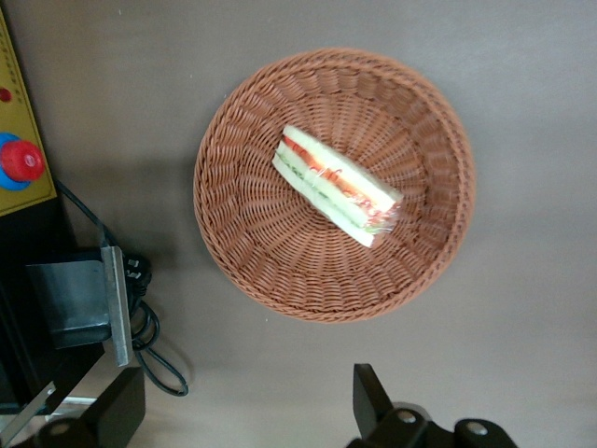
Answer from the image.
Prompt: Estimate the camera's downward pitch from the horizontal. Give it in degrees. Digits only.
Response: 71

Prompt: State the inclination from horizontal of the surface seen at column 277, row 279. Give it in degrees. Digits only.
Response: 60

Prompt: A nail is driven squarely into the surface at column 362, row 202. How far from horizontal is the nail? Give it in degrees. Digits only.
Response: 51

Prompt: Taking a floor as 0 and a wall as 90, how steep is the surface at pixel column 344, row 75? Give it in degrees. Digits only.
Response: 63

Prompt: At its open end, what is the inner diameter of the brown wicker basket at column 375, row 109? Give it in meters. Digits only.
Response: 0.28

